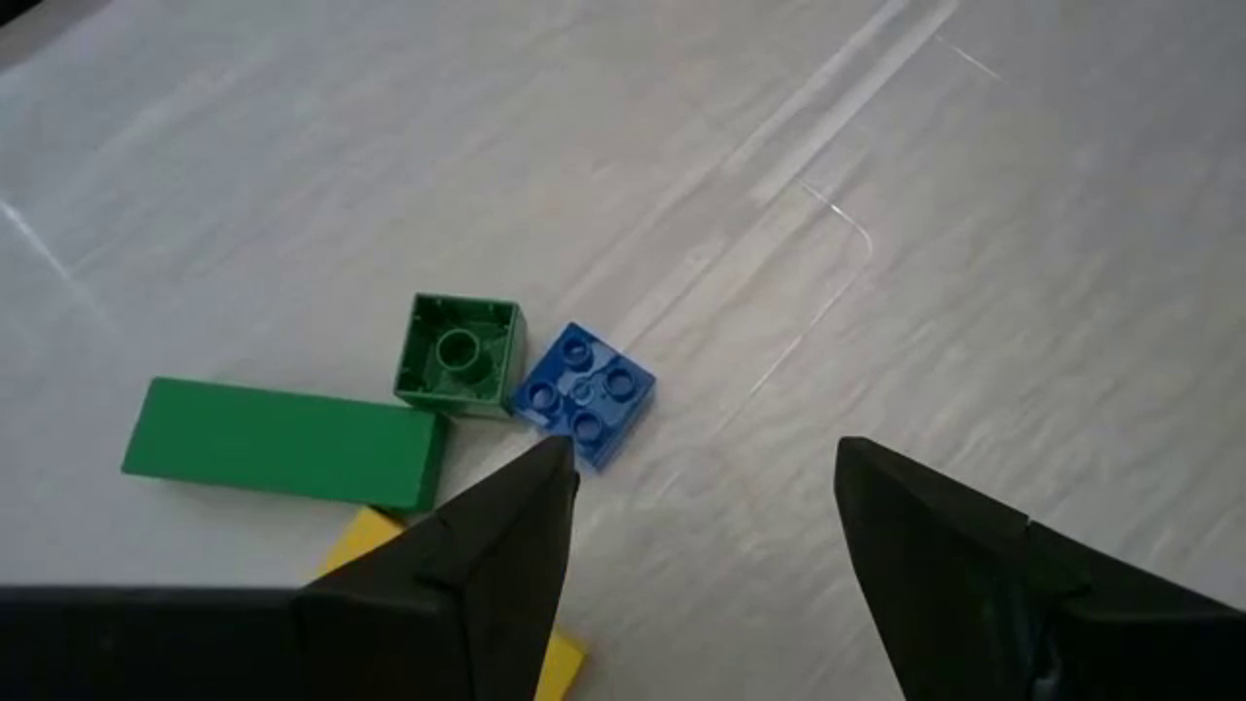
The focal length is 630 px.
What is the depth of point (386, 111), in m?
0.240
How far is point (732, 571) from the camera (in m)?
0.191
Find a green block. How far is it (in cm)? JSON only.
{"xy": [236, 437], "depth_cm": 18.8}
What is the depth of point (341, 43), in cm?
24.9
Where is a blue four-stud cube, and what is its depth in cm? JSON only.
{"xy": [586, 390], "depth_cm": 18.6}
